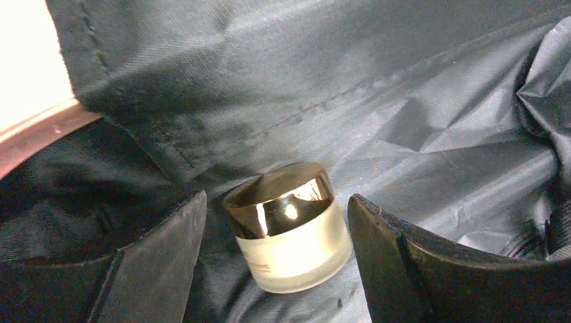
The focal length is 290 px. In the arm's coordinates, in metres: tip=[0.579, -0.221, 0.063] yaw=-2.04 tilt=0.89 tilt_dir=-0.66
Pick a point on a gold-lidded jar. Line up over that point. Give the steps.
Gold-lidded jar: pixel (282, 206)
Spot straight below the gripper: (275, 199)
Error right in the picture: about -0.002 m
Error up in the picture: about 0.000 m
Picture right, in the arm's axes = (cos(yaw), sin(yaw)) = (cos(-2.04), sin(-2.04)) = (-0.452, -0.892)
Picture up, in the arm's axes = (-sin(yaw), cos(yaw)) = (0.892, -0.452)
Move = error right * picture right + error up * picture up = -0.002 * (-0.452, -0.892) + 0.000 * (0.892, -0.452) = (0.001, 0.002) m
Target = tip + move = (0.579, -0.221) + (0.001, 0.002) = (0.580, -0.219) m
Length of the move = sqrt(0.001^2 + 0.002^2) = 0.002 m
Lined up to begin with (within 0.02 m)? 0.002 < 0.02, so yes
